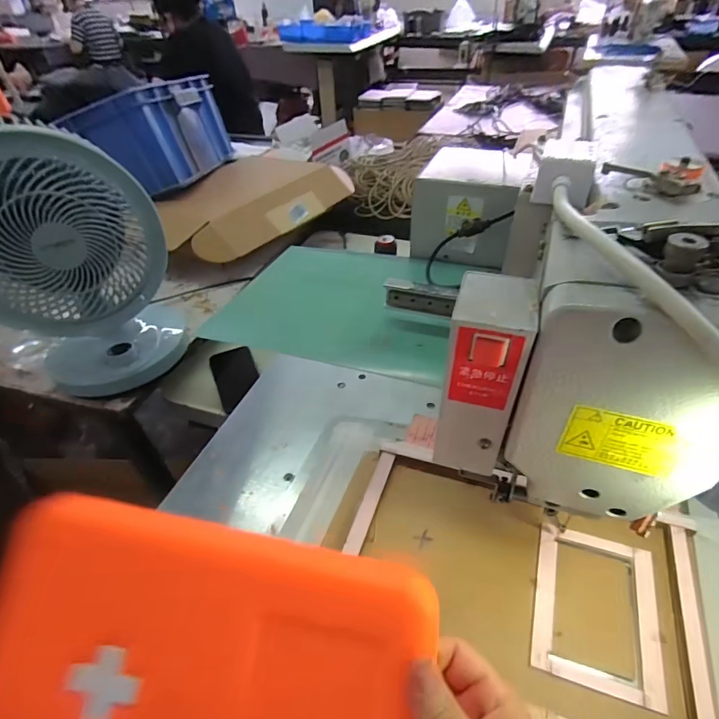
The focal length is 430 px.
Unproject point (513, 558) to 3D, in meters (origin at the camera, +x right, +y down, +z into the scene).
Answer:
(0.137, 0.178, 0.356)

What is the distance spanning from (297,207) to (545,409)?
797mm

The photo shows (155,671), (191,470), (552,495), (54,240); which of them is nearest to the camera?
(155,671)

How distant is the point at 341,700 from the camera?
0.656 ft

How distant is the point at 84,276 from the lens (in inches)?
22.20

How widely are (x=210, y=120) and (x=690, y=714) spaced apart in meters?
1.26

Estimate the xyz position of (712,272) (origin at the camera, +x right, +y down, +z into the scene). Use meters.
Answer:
(0.172, -0.041, 0.207)

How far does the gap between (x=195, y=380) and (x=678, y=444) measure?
2.199 feet

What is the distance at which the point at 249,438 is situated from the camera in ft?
1.57

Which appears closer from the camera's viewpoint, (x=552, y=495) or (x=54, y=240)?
(x=552, y=495)

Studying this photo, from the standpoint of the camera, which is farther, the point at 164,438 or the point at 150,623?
the point at 164,438

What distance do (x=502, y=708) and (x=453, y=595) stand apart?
0.14 meters

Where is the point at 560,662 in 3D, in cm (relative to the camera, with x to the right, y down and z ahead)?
(15.1, 22.8, 29.0)

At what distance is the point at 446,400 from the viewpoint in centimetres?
25.9

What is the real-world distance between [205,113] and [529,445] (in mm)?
1103

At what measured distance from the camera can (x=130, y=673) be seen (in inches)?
8.98

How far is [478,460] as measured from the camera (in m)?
0.28

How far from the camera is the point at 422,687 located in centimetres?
19.0

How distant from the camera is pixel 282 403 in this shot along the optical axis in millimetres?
517

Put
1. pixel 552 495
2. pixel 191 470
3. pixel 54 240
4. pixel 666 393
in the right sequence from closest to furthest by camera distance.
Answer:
pixel 666 393 → pixel 552 495 → pixel 191 470 → pixel 54 240

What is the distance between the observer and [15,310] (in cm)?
55.2

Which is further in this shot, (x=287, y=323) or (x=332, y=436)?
(x=287, y=323)

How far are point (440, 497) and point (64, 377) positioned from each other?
1.794ft
